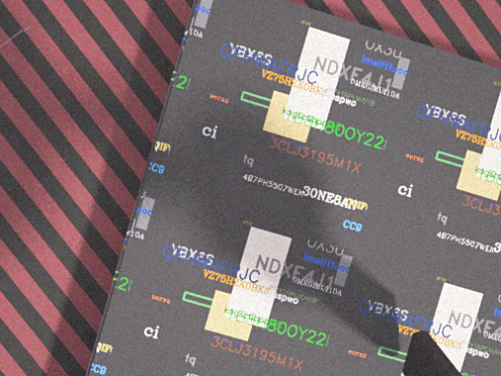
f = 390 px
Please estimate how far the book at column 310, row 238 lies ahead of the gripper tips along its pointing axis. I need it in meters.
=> 0.016 meters
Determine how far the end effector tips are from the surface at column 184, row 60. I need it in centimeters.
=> 7.3 centimeters
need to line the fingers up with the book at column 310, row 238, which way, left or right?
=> Right
